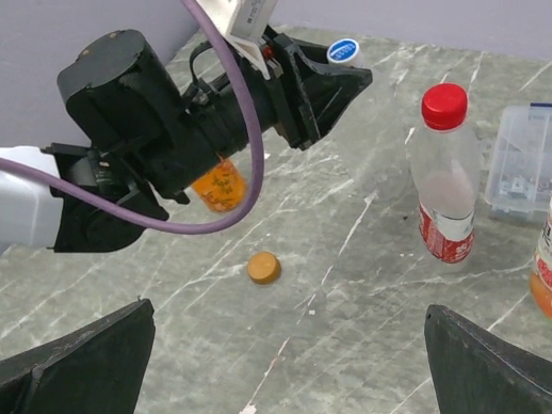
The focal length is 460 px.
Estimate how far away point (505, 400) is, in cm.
8.8
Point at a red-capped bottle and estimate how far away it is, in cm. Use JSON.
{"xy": [444, 176], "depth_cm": 37.5}
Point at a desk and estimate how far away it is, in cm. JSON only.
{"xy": [357, 385], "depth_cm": 47.5}
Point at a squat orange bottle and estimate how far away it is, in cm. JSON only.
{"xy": [221, 187], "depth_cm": 59.9}
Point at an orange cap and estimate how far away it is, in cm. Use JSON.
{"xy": [263, 268], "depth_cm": 56.4}
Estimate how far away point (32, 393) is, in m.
0.08
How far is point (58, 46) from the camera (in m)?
0.71
